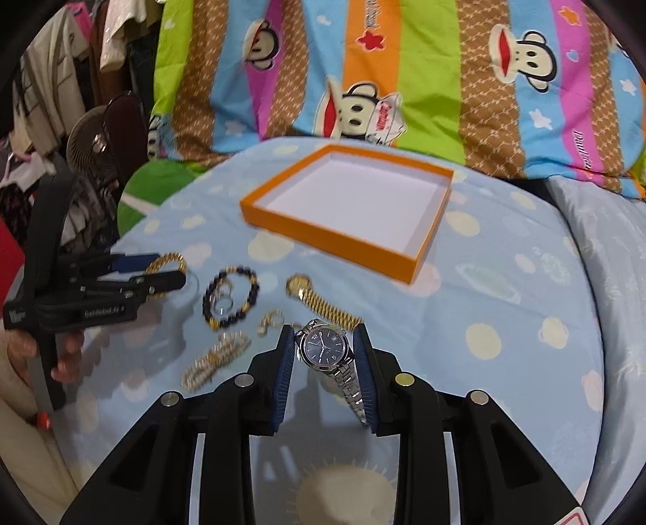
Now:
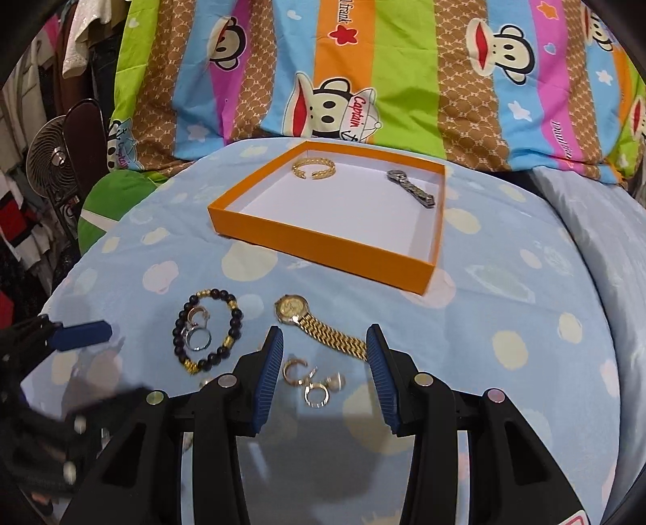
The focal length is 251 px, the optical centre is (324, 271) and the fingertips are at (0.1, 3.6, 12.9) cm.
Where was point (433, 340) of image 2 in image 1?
[411, 323]
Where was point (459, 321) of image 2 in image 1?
[438, 310]
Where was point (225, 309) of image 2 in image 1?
[246, 283]
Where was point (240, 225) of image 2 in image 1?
[265, 218]
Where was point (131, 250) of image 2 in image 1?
[170, 232]
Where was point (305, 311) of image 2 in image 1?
[308, 287]
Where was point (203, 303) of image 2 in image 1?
[230, 277]
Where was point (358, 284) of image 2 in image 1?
[356, 272]
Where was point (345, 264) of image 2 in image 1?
[347, 254]
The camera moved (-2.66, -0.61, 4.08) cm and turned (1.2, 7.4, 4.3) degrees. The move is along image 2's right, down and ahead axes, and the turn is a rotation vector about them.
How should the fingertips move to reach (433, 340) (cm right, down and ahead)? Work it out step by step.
Match in image 1: (411, 323)
Lens distortion: too large to triangulate
Depth: about 15.4 cm
Right of the camera: about 7.4 cm
Down from the camera: about 4.6 cm
From the fingertips = (right, down, depth) - fingertips = (7.4, 4.6, 15.4) - (0.1, 3.6, 12.9) = (7.3, 1.0, 2.5) cm
Would the fingertips close on that exact spot? no
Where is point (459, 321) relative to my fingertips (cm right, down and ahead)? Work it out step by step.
Match in image 1: (438, 310)
Lens distortion: too large to triangulate
Depth: about 16.2 cm
Right of the camera: about 9.9 cm
Down from the camera: about 3.6 cm
From the fingertips = (right, down, depth) - fingertips = (9.9, 3.6, 16.2) - (0.1, 3.6, 12.9) = (9.8, 0.0, 3.3) cm
Would the fingertips close on that exact spot? no
